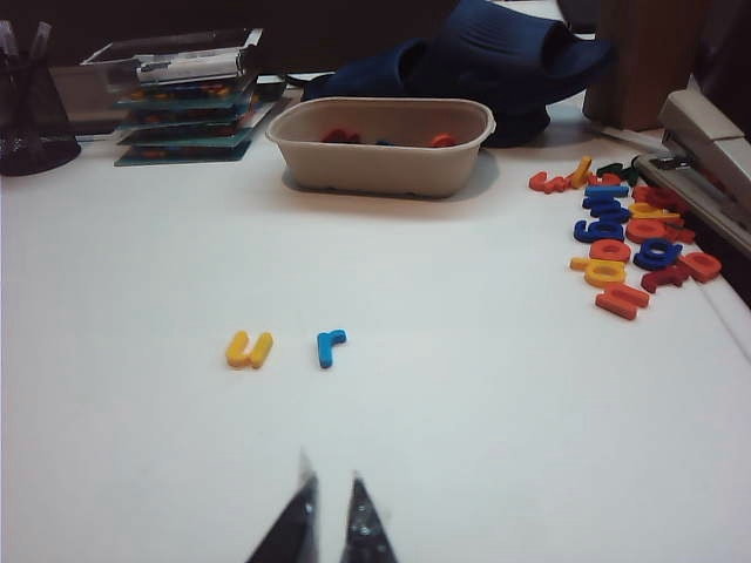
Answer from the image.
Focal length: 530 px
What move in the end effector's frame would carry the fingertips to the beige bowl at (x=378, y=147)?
left: 0.1 cm; down: 4.5 cm; forward: 33.8 cm
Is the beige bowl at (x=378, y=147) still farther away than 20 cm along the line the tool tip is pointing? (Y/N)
Y
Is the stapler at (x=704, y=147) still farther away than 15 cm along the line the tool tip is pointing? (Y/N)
Y
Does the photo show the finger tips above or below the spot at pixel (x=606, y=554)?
above
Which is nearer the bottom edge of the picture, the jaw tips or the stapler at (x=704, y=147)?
the jaw tips
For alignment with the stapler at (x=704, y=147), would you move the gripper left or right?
right
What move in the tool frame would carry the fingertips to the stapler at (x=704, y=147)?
right: 22.8 cm; down: 3.5 cm; forward: 31.1 cm
